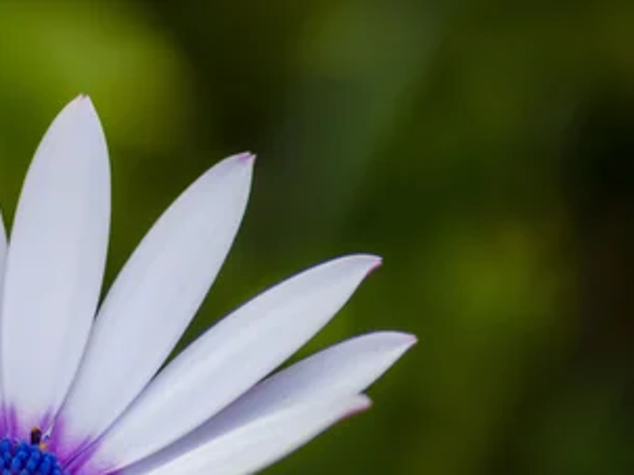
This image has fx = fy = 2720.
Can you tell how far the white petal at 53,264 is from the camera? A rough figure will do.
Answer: 22 cm
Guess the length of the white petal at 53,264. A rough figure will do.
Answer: 3 cm
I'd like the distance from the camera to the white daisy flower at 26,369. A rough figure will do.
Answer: 23 cm
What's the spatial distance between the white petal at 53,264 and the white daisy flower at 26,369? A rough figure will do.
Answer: 1 cm
